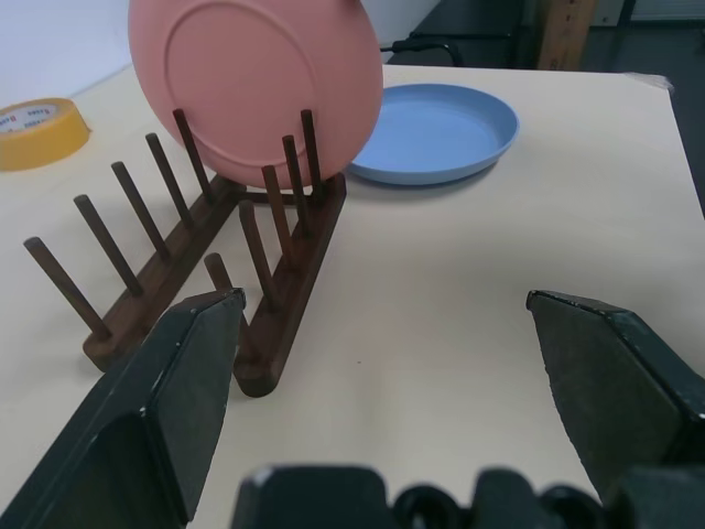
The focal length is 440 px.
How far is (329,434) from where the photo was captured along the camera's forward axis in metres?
0.219

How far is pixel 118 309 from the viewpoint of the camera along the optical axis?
0.269 metres

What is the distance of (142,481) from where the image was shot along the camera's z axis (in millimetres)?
63

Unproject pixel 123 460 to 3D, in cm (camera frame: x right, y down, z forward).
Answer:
(-3.1, 2.7, 5.9)

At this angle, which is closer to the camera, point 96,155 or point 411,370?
point 411,370

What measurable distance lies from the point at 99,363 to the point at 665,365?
270 mm

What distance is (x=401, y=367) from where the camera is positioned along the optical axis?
9.63 inches

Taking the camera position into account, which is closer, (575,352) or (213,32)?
(575,352)

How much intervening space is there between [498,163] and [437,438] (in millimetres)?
266

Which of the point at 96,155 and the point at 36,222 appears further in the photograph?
the point at 96,155

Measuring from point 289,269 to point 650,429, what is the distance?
23.7 centimetres

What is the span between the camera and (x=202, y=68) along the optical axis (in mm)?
281

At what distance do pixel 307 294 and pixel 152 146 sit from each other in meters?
0.145

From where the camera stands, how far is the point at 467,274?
29.3 cm

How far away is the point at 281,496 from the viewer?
46mm

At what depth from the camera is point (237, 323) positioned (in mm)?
99

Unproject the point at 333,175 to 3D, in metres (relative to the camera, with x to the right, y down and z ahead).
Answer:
(-0.016, -0.075, 0.359)

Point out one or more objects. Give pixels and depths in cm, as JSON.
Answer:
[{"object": "yellow tape roll", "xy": [39, 132], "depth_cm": 46.2}]
